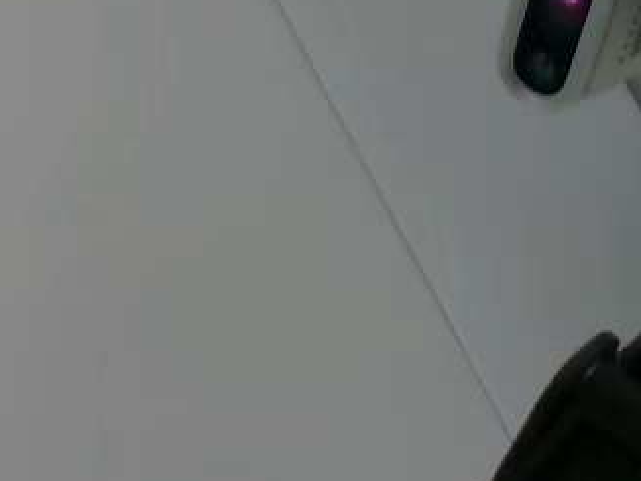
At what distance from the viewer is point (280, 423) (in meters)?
0.58

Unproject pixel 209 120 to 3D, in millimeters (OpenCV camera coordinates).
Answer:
(-55, -60, 598)

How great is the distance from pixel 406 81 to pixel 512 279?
0.461ft

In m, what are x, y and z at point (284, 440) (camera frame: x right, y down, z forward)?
(-0.017, 0.098, 0.583)

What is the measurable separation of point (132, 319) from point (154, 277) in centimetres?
2.5

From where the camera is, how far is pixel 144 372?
53.1 cm

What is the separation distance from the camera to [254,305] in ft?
1.94

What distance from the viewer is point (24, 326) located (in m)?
0.49

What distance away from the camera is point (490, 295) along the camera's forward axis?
0.74 m

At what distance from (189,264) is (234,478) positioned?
0.341ft

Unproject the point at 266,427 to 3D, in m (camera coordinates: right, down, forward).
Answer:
(-0.026, 0.091, 0.577)

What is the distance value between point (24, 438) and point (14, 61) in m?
0.17

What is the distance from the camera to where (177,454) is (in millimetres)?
533

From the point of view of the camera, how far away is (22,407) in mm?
483

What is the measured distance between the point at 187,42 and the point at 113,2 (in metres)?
0.05

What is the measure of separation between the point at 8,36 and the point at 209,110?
11.5cm

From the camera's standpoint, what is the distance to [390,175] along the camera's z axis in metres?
0.70

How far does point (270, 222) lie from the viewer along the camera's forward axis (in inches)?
24.11
